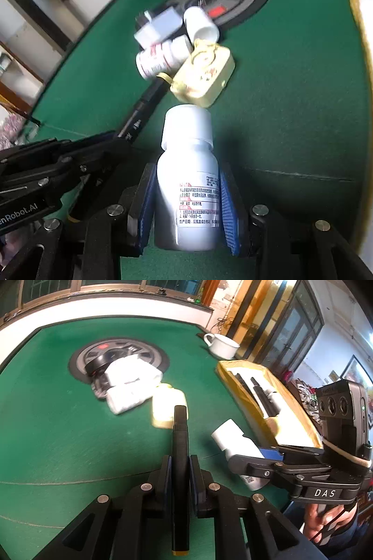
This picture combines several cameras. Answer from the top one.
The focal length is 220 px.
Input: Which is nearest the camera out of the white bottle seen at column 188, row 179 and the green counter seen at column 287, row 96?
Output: the white bottle
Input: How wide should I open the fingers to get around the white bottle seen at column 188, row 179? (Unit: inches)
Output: 1.2 inches
